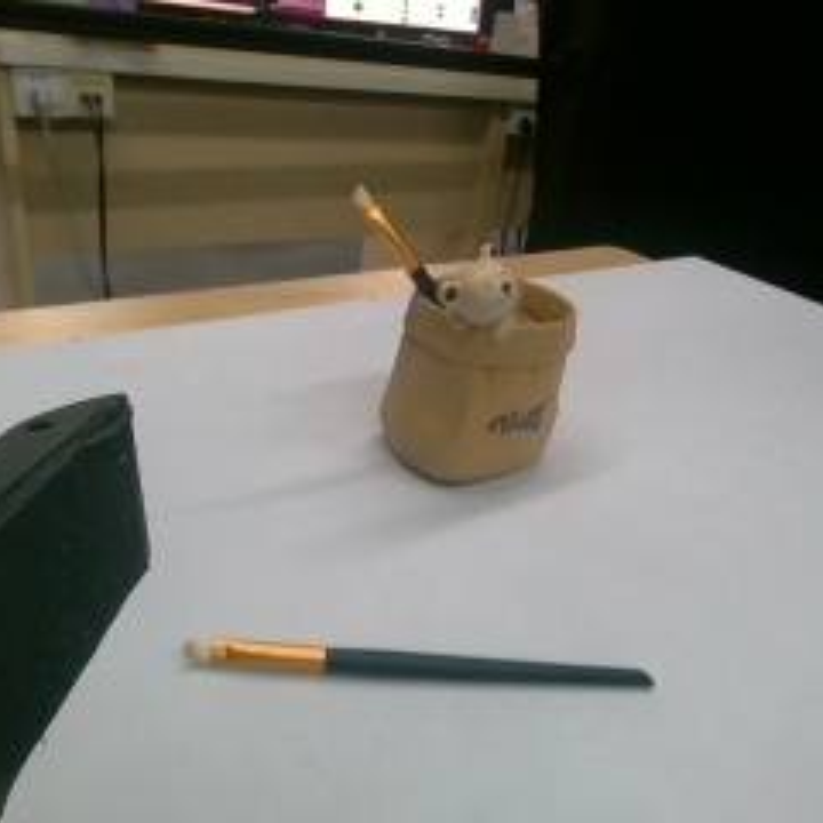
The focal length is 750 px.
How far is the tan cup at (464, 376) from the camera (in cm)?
33.6
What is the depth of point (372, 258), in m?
2.490
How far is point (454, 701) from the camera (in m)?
0.232
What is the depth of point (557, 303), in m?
0.353
